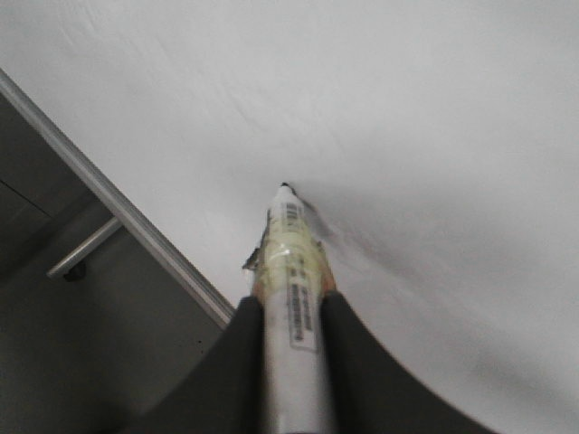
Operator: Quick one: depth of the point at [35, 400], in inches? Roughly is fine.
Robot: 42 in
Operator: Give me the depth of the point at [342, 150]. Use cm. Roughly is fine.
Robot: 16 cm
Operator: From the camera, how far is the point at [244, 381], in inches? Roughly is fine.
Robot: 3 in
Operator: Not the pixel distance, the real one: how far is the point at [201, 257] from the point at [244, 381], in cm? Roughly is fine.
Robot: 18 cm
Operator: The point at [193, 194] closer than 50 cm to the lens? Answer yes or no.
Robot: yes
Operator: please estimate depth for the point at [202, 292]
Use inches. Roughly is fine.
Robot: 10 in
